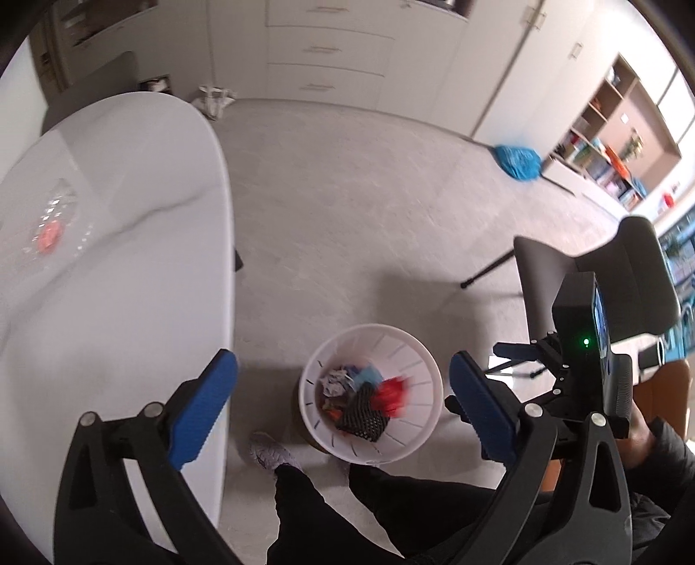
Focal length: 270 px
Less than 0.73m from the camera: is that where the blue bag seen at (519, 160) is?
no
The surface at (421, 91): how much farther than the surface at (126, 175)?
1.13m
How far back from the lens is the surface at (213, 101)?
1.37m
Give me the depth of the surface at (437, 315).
1.06m
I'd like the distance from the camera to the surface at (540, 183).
1.73m
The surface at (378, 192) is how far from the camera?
1.30m
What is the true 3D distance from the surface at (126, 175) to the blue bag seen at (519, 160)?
2.26m
